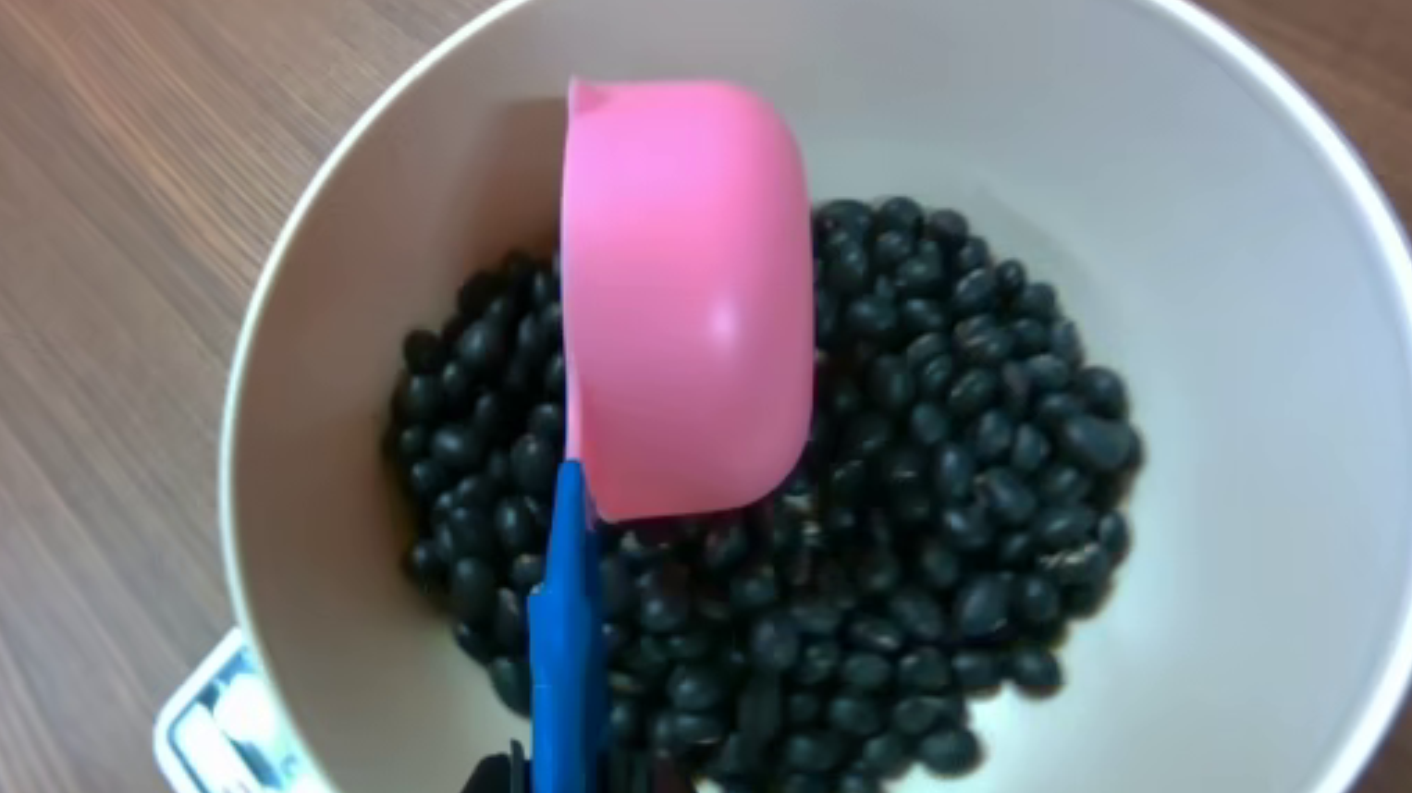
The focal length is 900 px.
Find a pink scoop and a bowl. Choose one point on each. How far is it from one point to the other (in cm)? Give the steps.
Pink scoop: pixel (686, 225), depth ≈ 12.4 cm
Bowl: pixel (1049, 101), depth ≈ 14.7 cm
Gap in the image plane ≈ 6.8 cm
Depth gap = 14.7 - 12.4 = 2.3 cm
Straight-line distance = √(gap in the image plane² + depth gap²) = √(6.8² + 2.3²) = 7.2 cm
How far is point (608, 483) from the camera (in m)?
0.132
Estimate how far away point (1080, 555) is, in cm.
15.6
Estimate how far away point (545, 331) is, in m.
0.181
